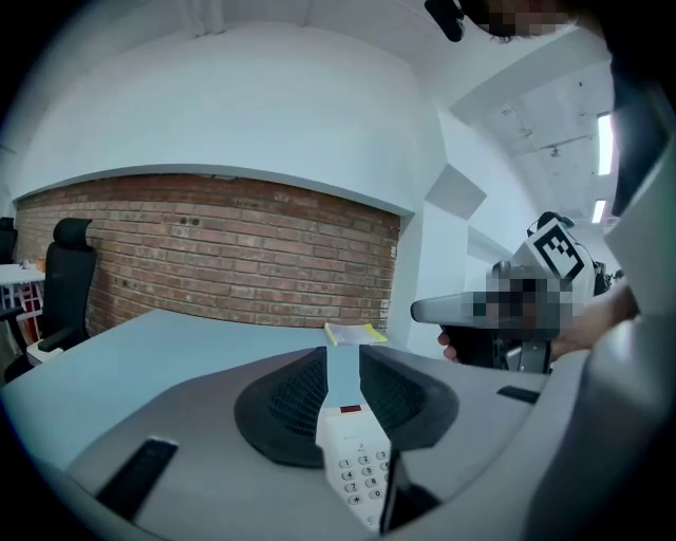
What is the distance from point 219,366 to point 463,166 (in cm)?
129.0

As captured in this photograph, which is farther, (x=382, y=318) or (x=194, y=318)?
(x=382, y=318)

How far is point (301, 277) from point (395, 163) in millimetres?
775

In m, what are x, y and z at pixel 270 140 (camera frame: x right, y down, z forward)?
(-0.298, -0.555, 0.540)

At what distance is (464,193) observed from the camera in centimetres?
69.5

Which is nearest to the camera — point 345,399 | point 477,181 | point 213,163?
point 345,399

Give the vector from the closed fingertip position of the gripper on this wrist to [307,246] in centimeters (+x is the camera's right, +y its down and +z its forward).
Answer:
(-16.5, -16.2, 64.2)

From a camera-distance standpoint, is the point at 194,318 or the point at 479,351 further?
the point at 194,318

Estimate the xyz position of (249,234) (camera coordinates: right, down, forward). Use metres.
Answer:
(-0.415, -0.162, 0.664)

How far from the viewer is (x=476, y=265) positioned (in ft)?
3.801

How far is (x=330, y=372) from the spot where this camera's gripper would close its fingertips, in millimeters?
427

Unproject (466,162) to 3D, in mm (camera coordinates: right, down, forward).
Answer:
(671, -573, 623)

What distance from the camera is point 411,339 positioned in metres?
0.738

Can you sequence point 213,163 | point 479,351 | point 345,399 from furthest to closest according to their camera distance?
1. point 213,163
2. point 345,399
3. point 479,351

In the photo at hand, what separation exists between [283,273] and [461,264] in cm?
99.8

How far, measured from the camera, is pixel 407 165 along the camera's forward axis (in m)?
0.764

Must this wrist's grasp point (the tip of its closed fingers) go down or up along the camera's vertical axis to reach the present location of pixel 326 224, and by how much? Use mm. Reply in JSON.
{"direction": "up", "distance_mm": 277}

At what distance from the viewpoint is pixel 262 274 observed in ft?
2.263

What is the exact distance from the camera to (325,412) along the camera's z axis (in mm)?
218

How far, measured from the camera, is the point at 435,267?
0.763m

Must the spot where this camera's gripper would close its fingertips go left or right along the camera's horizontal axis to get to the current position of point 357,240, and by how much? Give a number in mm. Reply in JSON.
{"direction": "right", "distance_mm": 82}

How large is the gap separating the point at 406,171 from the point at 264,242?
0.825m

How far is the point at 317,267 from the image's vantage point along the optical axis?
771 mm

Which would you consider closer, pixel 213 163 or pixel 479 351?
pixel 479 351

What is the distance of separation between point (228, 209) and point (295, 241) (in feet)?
1.153

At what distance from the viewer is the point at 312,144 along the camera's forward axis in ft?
1.961

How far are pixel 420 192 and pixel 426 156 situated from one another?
0.215 metres
